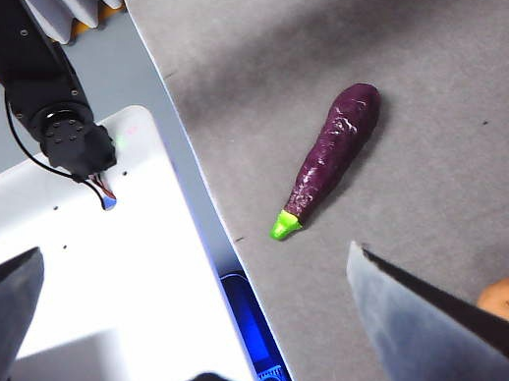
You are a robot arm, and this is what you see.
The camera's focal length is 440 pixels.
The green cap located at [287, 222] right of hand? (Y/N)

Y

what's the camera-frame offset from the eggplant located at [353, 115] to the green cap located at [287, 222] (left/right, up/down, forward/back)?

5.9 cm to the left, 9.8 cm down, 0.1 cm forward

